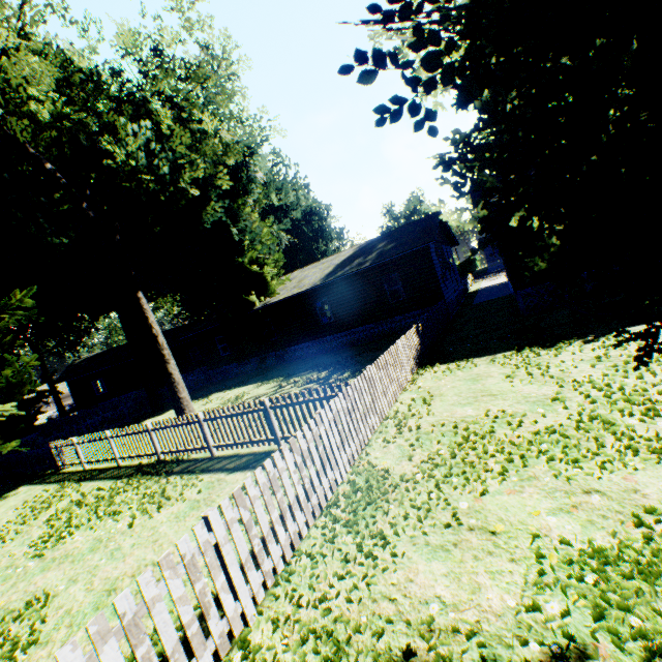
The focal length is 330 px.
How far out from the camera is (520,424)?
18.3 ft

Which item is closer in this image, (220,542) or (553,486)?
(220,542)

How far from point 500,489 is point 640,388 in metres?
3.29

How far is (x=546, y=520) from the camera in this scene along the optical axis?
11.8 ft

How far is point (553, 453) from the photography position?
456 cm

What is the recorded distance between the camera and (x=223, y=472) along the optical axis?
798 cm

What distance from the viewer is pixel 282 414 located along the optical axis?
8.07 metres

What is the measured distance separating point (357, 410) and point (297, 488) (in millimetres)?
2396

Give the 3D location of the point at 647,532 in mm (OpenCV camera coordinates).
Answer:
(2892, 1841, 3029)

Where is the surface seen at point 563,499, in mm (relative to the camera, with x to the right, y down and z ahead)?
(2669, 1932, 3805)

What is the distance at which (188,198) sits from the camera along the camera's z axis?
663 inches

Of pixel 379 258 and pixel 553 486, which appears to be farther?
pixel 379 258

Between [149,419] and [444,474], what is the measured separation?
20.1 metres

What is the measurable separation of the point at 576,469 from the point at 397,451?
277 cm

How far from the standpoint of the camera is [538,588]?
2.91 m

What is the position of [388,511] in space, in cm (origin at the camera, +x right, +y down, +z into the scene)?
(79, 248, 454)

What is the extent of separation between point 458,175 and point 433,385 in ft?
22.5

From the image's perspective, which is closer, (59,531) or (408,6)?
(408,6)

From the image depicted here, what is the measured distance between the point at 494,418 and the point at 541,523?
271cm

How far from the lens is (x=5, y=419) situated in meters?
11.9

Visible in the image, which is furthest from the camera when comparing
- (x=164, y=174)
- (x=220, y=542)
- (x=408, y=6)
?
(x=164, y=174)

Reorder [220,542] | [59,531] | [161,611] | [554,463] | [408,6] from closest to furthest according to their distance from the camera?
[408,6], [161,611], [220,542], [554,463], [59,531]

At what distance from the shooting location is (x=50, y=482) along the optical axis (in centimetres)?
1279
